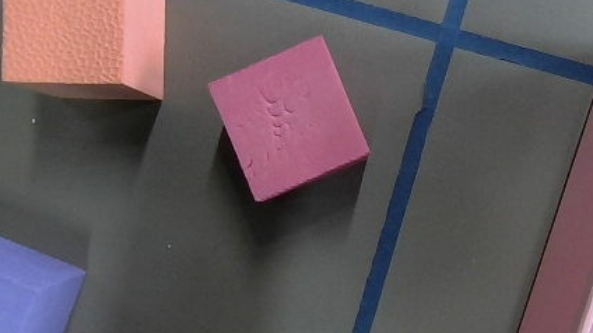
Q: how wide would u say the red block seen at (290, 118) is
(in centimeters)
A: 6.0 cm.
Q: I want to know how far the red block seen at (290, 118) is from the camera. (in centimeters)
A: 30.9 cm.
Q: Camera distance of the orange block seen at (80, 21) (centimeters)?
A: 30.9 cm.
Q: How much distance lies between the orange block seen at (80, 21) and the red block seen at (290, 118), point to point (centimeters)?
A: 11.0 cm.
